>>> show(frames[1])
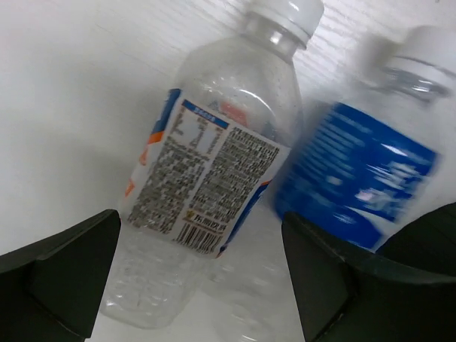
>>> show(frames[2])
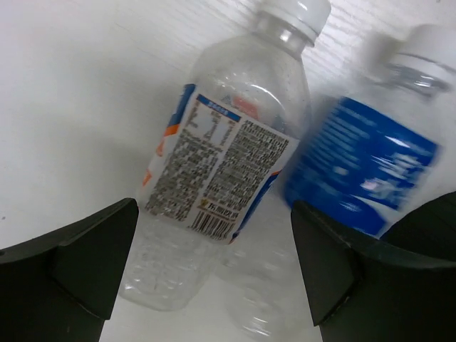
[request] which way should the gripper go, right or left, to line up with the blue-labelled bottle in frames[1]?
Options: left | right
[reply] right
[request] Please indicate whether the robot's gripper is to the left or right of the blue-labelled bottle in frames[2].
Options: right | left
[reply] left
